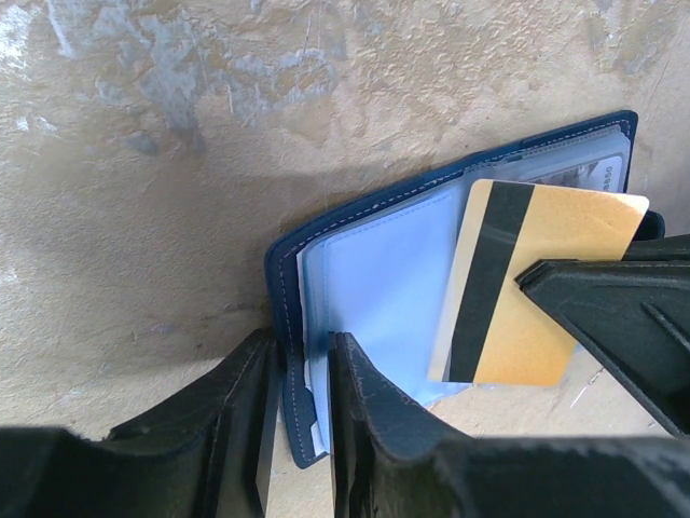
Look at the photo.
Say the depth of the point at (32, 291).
approximately 4.4 in
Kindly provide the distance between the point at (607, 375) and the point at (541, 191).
approximately 6.7 in
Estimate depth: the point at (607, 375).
approximately 10.4 in
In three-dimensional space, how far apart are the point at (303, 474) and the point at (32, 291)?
approximately 4.8 in
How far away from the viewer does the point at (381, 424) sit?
approximately 3.0 in
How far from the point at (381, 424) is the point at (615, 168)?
approximately 6.0 in
